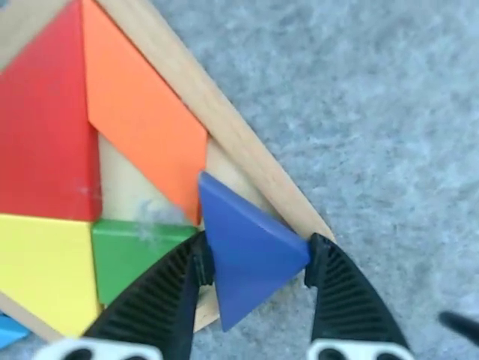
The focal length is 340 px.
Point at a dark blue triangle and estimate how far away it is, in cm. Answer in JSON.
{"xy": [248, 251], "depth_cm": 10.8}
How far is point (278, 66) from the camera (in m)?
0.10
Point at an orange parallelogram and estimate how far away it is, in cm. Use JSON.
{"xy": [142, 121], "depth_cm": 10.2}
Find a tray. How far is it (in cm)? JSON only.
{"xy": [248, 161], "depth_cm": 10.9}
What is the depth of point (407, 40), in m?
0.10
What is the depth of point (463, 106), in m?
0.11
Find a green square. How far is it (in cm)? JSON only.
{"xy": [131, 254], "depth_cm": 12.2}
